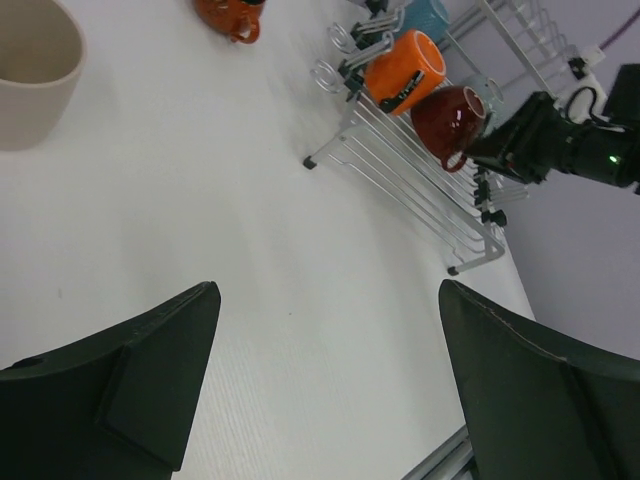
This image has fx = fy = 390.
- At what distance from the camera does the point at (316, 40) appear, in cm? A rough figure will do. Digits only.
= 58
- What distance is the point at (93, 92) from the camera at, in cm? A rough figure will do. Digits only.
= 35
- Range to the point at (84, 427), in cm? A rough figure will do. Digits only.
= 7
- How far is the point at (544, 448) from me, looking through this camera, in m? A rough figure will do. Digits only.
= 0.08
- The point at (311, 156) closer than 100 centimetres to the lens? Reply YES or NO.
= YES.
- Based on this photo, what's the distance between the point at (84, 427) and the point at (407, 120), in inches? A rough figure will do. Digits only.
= 27
